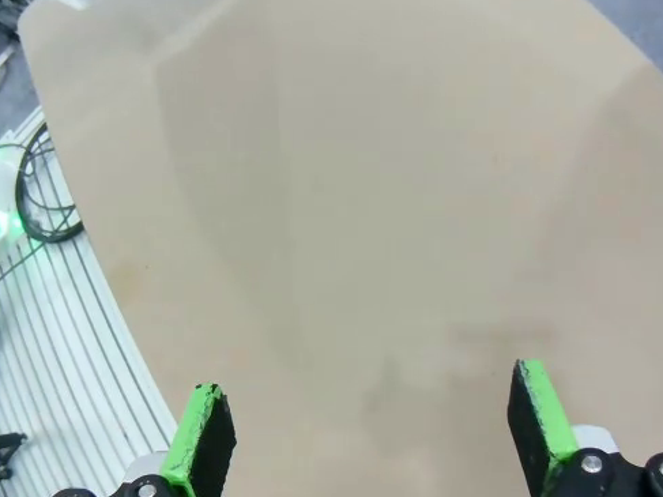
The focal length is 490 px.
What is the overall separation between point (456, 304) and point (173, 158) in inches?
12.74

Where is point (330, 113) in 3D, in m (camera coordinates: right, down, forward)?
(-0.001, -0.131, 0.468)

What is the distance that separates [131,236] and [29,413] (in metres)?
0.399

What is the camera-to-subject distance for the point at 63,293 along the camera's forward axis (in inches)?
25.93

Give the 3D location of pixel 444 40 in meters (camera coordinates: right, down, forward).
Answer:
(0.114, -0.210, 0.458)

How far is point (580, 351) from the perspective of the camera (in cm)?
36.6

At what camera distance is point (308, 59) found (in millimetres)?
489

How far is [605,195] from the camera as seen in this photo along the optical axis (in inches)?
15.30

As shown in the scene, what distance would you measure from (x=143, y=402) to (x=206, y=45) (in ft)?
1.488

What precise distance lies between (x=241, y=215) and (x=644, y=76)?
16.77 inches

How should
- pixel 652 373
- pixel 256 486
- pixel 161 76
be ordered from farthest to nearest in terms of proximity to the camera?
1. pixel 161 76
2. pixel 256 486
3. pixel 652 373

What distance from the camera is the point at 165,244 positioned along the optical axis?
0.480m

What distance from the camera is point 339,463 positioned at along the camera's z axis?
15.41 inches

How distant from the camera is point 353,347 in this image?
0.412m

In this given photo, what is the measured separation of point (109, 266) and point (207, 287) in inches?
5.00

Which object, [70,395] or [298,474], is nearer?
[298,474]

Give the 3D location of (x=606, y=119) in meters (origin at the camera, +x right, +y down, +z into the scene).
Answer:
(0.258, -0.123, 0.402)

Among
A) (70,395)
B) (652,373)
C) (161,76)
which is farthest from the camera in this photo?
(70,395)

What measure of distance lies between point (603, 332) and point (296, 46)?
41.0cm

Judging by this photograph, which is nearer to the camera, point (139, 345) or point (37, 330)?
point (139, 345)

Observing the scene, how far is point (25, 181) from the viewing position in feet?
2.386

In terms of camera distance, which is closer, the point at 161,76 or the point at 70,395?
the point at 161,76

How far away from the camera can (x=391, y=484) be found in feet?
1.238
